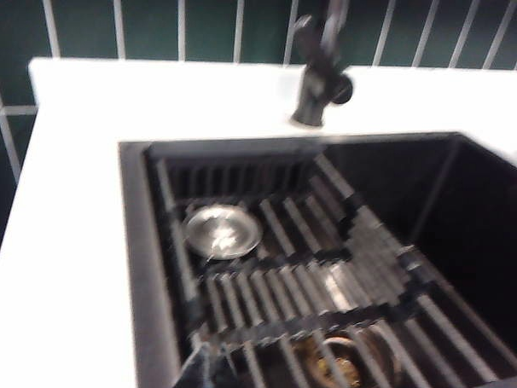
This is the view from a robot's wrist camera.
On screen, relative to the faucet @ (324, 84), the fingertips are lower.
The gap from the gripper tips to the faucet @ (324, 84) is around 411 millimetres.
